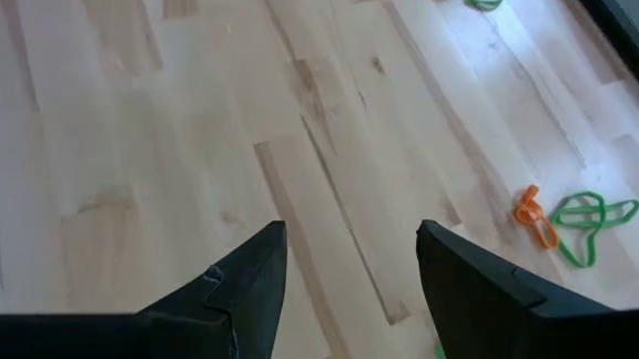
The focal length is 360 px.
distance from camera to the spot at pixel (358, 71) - 311mm
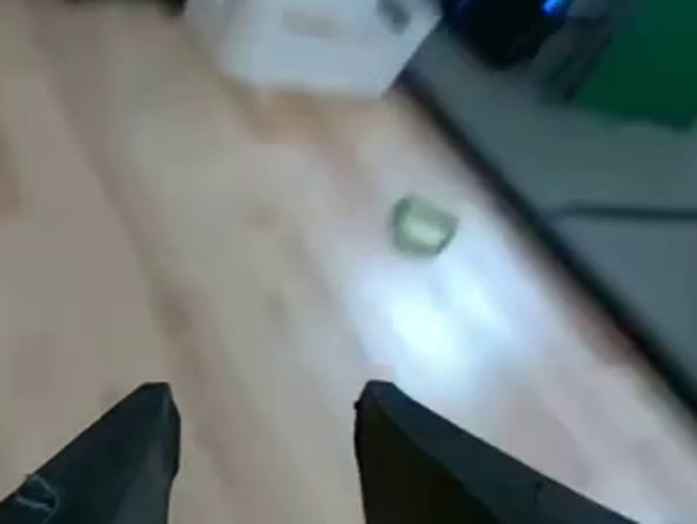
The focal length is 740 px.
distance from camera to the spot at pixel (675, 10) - 3368mm
